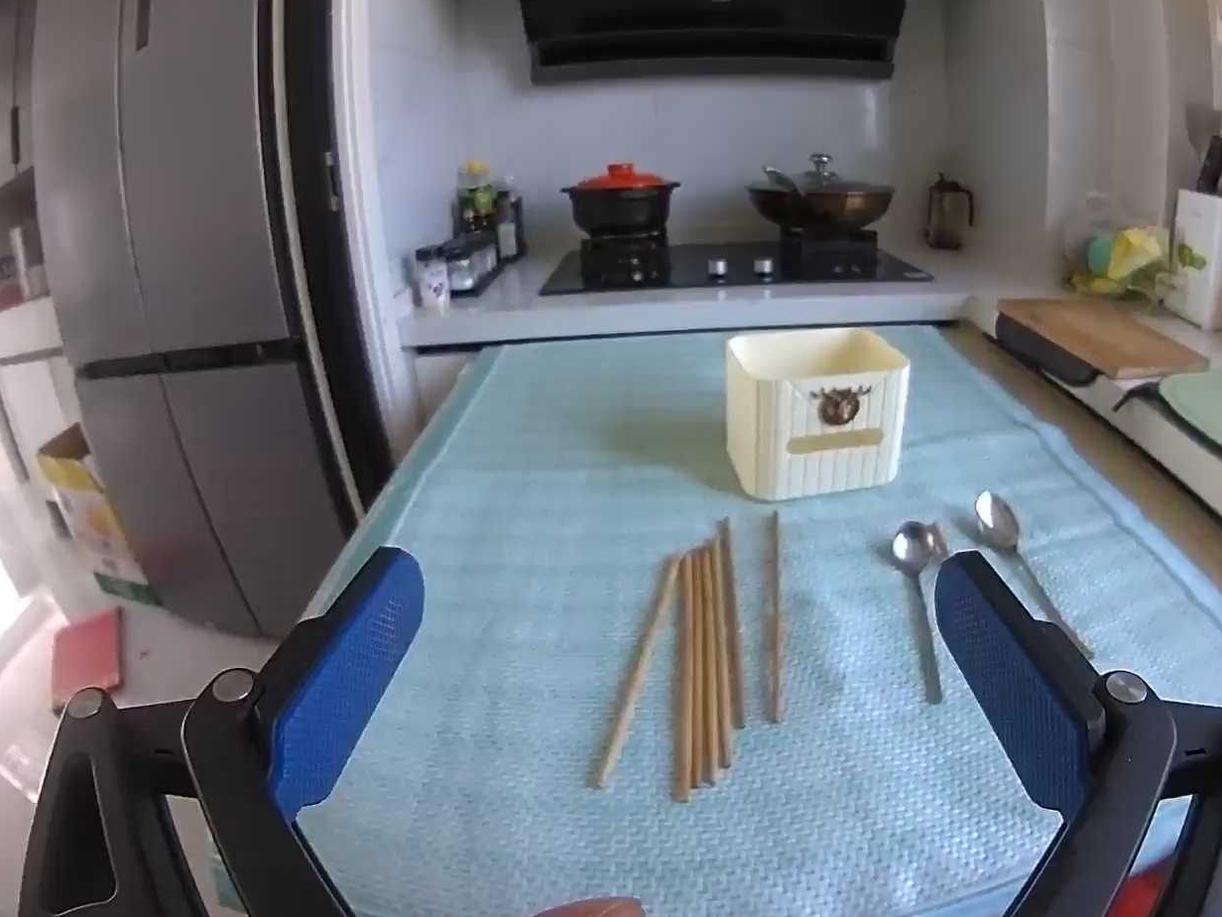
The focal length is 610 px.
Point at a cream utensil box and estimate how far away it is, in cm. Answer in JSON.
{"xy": [815, 406], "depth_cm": 53.7}
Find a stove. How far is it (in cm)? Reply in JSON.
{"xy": [798, 258], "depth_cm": 123.9}
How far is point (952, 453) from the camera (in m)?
0.64
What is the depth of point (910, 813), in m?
0.26
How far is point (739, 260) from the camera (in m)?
1.27
